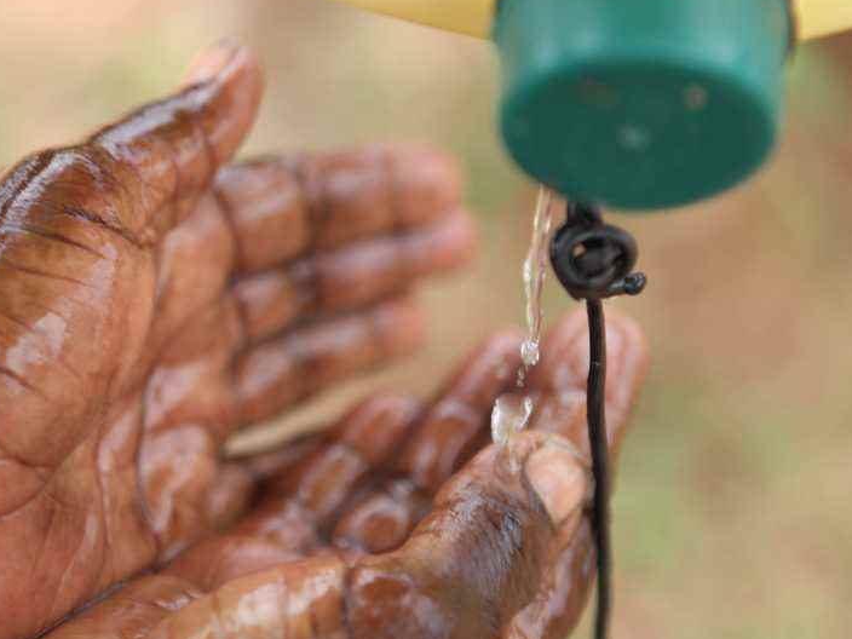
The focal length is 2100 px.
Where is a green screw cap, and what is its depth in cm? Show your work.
Location: (643, 64)
Edge pixels: (502, 91), (788, 39)
Span in pixels = sqrt((788 - 502)**2 + (91 - 39)**2) = 291 px
Real span ~ 5.7 cm
Depth = focal length * real span / span in pixels = 2100 * 5.7 / 291 = 41.1 cm
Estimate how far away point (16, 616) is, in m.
0.511
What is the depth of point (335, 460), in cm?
58.6
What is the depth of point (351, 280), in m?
0.636
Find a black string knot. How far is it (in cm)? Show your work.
Location: (594, 257)
Edge pixels: (563, 223), (631, 294)
Span in pixels = sqrt((631 - 563)**2 + (294 - 223)**2) = 98 px
Real span ~ 2.2 cm
Depth = focal length * real span / span in pixels = 2100 * 2.2 / 98 = 47.1 cm
